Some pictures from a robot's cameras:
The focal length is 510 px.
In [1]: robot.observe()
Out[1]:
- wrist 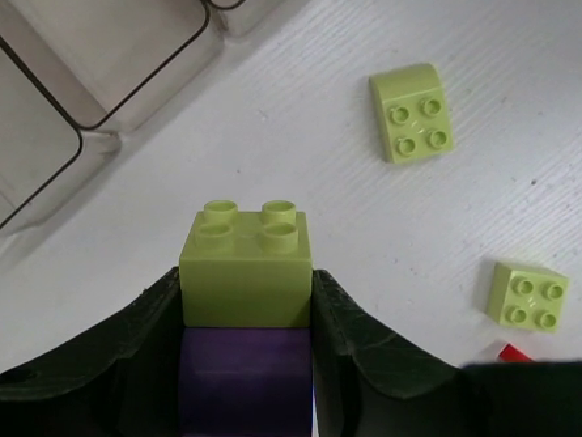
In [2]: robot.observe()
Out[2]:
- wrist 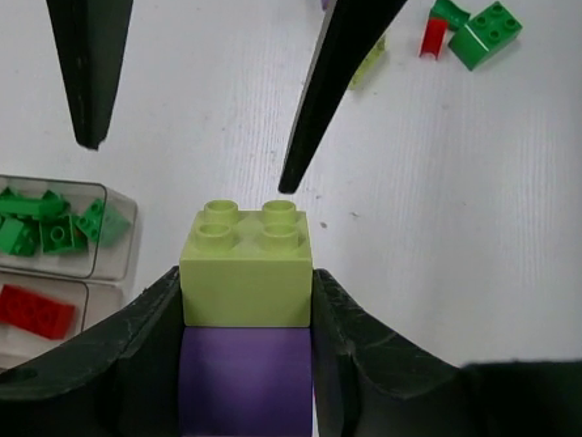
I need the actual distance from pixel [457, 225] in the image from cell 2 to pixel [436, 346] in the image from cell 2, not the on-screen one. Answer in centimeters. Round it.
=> 10 cm.
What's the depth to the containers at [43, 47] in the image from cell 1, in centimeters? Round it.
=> 27 cm.
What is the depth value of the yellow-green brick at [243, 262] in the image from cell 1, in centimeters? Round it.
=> 12 cm.
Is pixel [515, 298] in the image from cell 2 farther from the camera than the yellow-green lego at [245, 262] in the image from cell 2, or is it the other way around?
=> Pixel [515, 298] in the image from cell 2.
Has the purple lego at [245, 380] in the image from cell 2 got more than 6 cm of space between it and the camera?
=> Yes.
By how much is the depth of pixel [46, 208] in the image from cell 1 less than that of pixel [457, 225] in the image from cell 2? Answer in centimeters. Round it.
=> 15 cm.
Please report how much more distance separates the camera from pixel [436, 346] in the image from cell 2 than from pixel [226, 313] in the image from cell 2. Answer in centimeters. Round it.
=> 28 cm.
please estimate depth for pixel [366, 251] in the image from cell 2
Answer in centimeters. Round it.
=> 43 cm.
